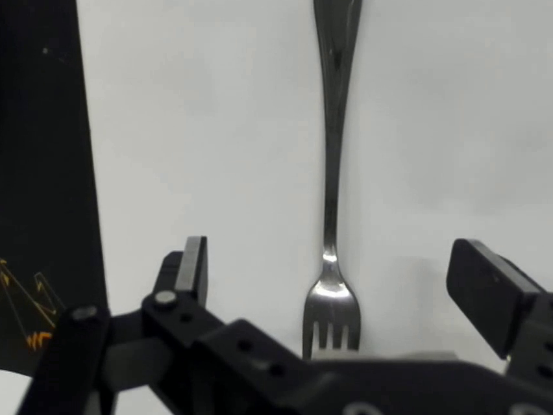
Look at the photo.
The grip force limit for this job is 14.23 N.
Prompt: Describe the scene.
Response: A shiny metal fork lies on a plain white surface with its tines pointing toward the bottom of the photo. Black gripper parts reach in from the lower edge, with a jaw on either side of the fork. A black area with some yellow-orange markings runs along the left edge.

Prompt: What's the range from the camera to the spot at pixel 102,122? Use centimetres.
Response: 24.0 cm

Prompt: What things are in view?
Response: Fork, white surface, dark area, black gripper

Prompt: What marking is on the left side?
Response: There are thin yellow-orange lines and marks on the black area at the lower left.

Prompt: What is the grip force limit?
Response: 14.23 N

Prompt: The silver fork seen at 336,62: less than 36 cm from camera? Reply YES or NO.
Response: YES

